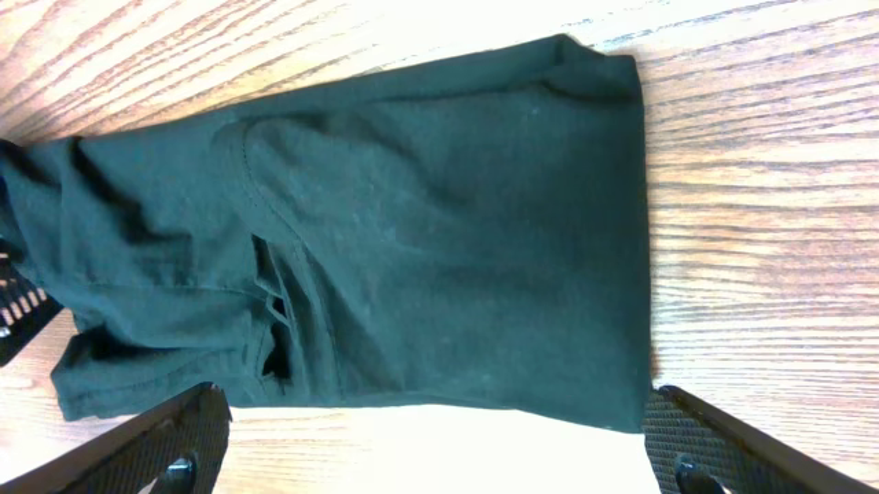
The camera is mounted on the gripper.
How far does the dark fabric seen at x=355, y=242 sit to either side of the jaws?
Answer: 1.6 in left
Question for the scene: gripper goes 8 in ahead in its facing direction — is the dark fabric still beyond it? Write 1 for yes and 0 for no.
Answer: 0
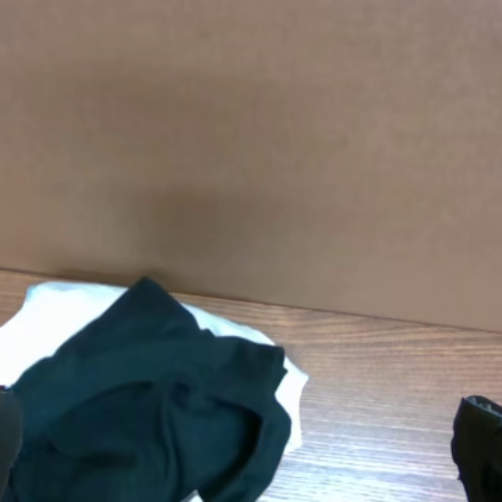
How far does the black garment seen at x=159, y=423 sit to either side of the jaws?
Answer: 2.3 in left
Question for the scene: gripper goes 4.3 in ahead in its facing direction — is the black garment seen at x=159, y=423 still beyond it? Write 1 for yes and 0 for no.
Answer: 1
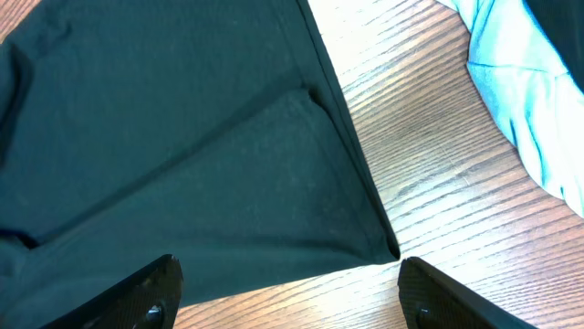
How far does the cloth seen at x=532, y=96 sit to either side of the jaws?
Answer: 5.9 in right
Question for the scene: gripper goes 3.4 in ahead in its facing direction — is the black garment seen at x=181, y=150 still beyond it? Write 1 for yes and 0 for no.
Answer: 1
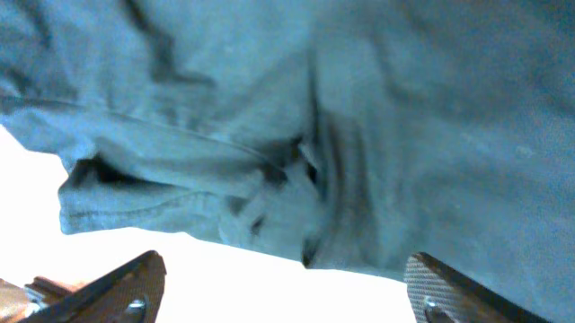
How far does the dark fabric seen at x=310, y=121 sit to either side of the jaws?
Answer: 0.6 in right
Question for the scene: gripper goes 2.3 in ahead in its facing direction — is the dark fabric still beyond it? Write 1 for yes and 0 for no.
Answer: 1
